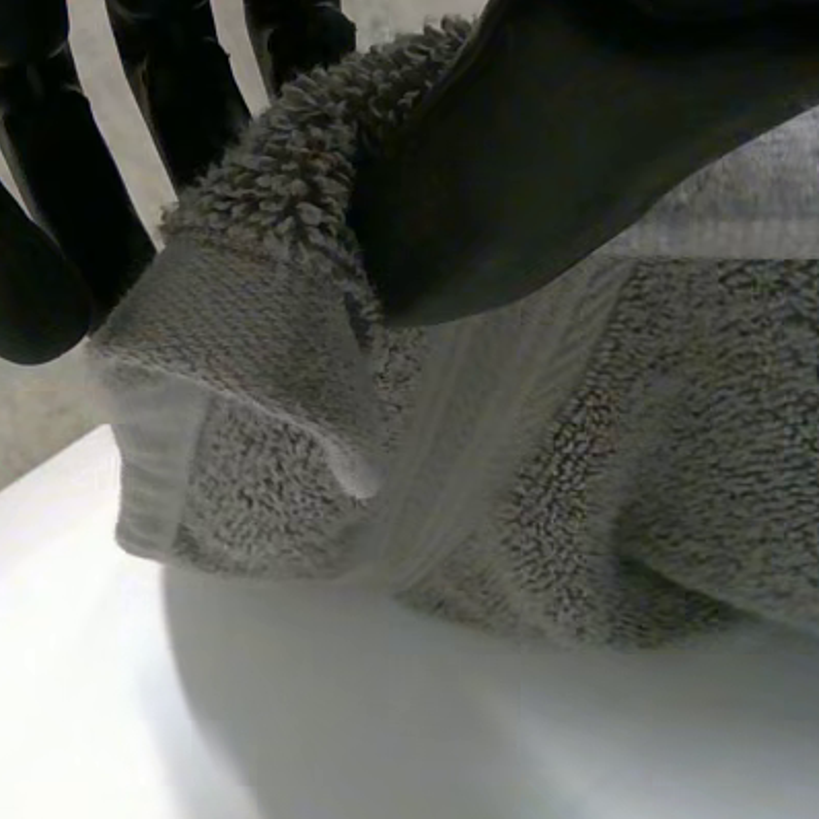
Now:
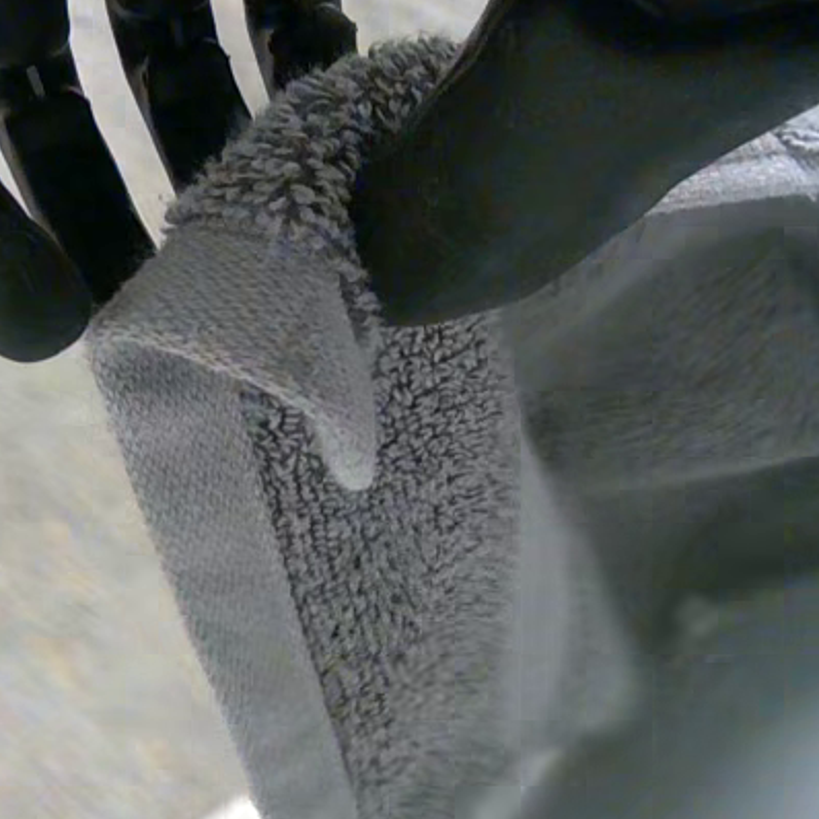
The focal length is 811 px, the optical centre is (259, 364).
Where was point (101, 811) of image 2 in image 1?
out of view
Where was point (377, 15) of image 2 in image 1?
out of view
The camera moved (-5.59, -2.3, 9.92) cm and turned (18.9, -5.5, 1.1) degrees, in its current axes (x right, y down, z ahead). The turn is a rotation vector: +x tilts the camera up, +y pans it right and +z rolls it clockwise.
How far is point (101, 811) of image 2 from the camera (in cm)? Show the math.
Same point in image 1: out of view, so can't triangulate
Estimated depth ≈ 54.2 cm
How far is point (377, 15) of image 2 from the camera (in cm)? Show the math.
Same point in image 1: out of view, so can't triangulate
Estimated depth ≈ 65.7 cm
